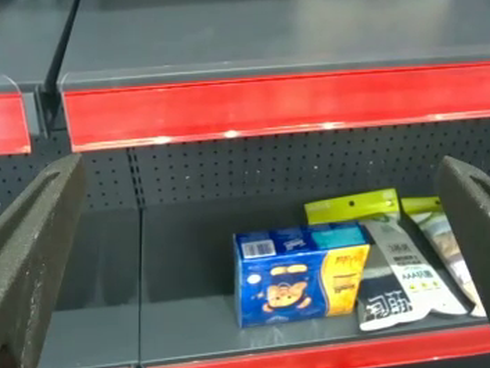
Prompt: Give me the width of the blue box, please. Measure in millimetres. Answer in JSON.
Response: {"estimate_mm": 163}

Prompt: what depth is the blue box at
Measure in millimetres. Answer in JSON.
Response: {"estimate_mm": 549}

